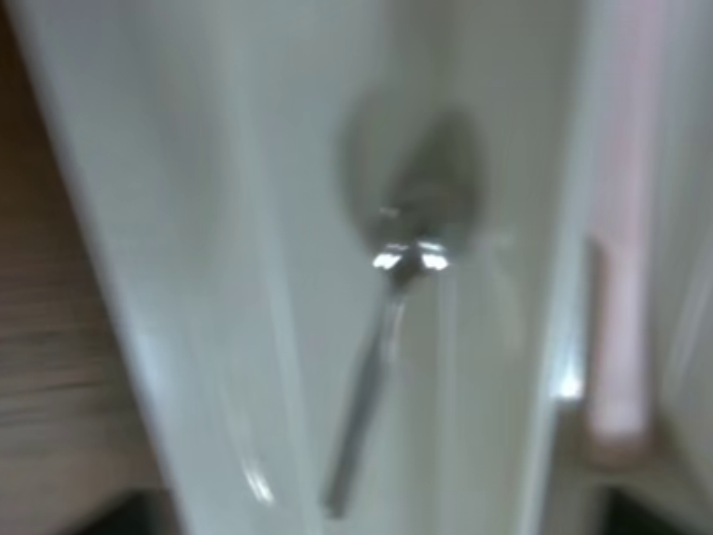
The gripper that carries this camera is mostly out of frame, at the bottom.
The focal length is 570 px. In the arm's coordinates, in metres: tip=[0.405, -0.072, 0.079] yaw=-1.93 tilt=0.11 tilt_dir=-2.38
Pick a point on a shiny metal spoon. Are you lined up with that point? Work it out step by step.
Shiny metal spoon: pixel (421, 227)
Spot straight below the gripper: (351, 286)
Gap right in the image ≈ 0.021 m
Gap up in the image ≈ 0.019 m
Image right, in the arm's axes = (cos(yaw), sin(yaw)) = (cos(-1.93), sin(-1.93)) = (-0.352, -0.936)
Image up, in the arm's axes = (-sin(yaw), cos(yaw)) = (0.936, -0.352)
Move = gap right * image right + gap up * image up = 0.021 * (-0.352, -0.936) + 0.019 * (0.936, -0.352) = (0.010, -0.026) m
Target = tip + move = (0.405, -0.072) + (0.010, -0.026) = (0.415, -0.098) m
Length of the move = sqrt(0.010^2 + (-0.026)^2) = 0.028 m
Lined up (within 0.02 m)? 0.028 >= 0.02, so no
